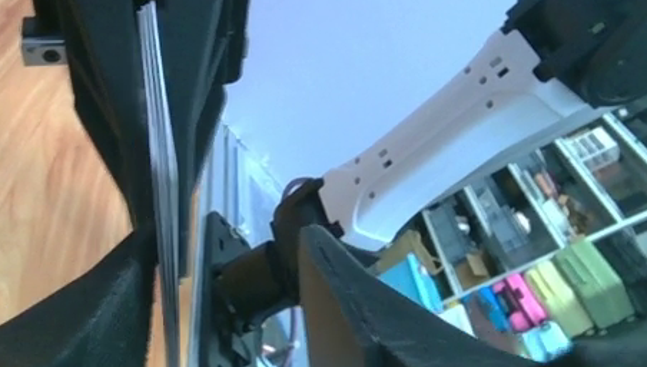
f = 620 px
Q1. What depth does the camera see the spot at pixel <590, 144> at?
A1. 4.66 meters

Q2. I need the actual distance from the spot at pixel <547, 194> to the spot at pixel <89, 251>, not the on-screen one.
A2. 4.45 meters

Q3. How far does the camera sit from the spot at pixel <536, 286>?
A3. 4.17 meters

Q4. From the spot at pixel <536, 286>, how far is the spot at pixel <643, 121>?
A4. 1.50 meters

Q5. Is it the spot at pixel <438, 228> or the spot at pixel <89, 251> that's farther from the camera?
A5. The spot at pixel <438, 228>

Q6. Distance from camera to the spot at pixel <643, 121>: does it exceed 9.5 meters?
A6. No

